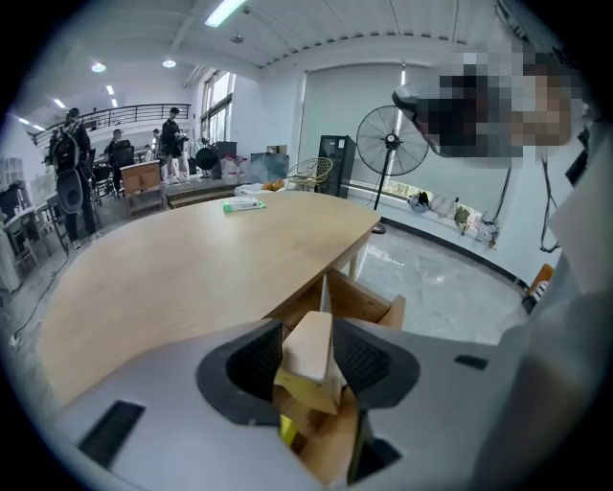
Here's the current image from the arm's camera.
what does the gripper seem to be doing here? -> it seems to be holding a small block-like item near an open wooden drawer, maybe to put it in or take it out.
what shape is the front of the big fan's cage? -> it's round.
Hey, which is nearer the camera, the spot at pixel (360, 186) or the spot at (389, 144)? -> The spot at (389, 144)
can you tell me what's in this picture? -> it's a fisheye view of a bright indoor room, with a gripper holding a pale block by a wooden table with an open drawer, a standing fan near the wall and some people in the background.
